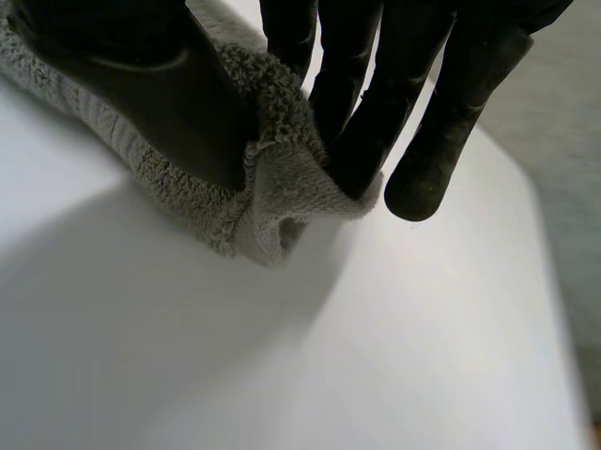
The camera depth at the point at <547, 174> is 59.8 cm.
The camera depth at the point at <529, 184> is 61.5 cm.
The point at <495, 131> appears at a camera distance of 59.9 cm.
The point at <495, 131> lies at a distance from the point at <547, 174> of about 11.1 cm.
The range from the camera to the point at <571, 36> is 49.9 cm.
The estimated depth of the point at <487, 123> from the camera is 59.8 cm.
